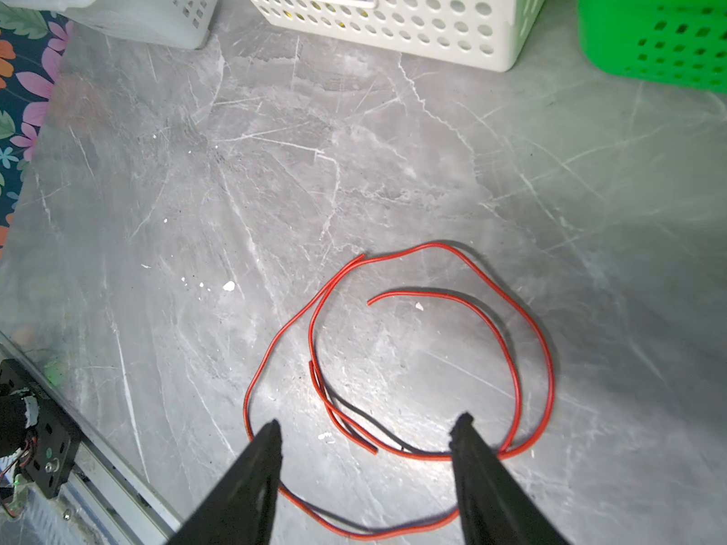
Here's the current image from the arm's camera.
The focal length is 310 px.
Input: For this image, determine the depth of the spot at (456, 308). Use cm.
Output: About 20.2 centimetres
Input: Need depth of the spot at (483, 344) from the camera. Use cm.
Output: About 19.3 centimetres
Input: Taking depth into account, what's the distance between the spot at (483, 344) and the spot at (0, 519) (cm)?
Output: About 59.2 centimetres
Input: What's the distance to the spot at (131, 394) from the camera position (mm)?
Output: About 315 millimetres
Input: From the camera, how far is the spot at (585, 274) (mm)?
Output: About 177 millimetres
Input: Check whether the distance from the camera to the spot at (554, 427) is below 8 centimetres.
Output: No
